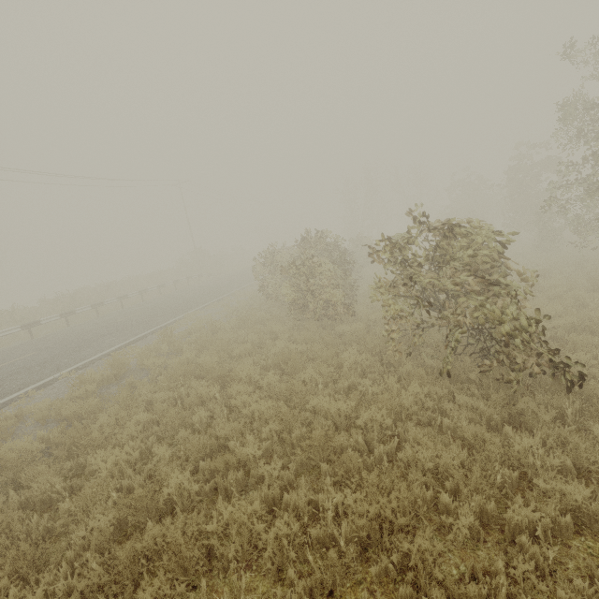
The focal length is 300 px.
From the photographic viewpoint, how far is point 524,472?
168 inches

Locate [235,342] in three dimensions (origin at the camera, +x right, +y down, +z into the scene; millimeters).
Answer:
(-2335, 1551, 10906)

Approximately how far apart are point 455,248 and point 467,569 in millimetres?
4909

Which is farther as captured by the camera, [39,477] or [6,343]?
[6,343]

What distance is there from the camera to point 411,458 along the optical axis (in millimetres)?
4293

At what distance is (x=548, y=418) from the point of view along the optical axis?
448cm

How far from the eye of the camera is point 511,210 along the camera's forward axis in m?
23.8

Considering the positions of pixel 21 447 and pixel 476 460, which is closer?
pixel 476 460

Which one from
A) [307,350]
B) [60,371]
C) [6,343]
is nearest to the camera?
[307,350]

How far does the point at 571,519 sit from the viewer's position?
128 inches

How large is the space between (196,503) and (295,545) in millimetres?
1618

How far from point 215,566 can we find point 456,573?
268 centimetres

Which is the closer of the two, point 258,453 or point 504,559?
point 504,559

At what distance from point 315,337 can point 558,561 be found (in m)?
6.82

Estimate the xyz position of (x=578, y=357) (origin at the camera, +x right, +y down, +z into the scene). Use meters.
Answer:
(5.83, 1.20, 6.25)

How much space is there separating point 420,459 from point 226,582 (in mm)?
2859

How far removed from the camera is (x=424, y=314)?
10367 millimetres

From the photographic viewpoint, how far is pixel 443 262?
250 inches

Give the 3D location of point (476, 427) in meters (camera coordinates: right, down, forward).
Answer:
(2.78, 2.00, 4.70)

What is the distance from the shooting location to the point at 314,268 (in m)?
11.5

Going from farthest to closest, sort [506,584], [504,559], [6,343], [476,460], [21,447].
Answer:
[6,343], [21,447], [476,460], [504,559], [506,584]

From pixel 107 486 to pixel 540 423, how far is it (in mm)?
6695
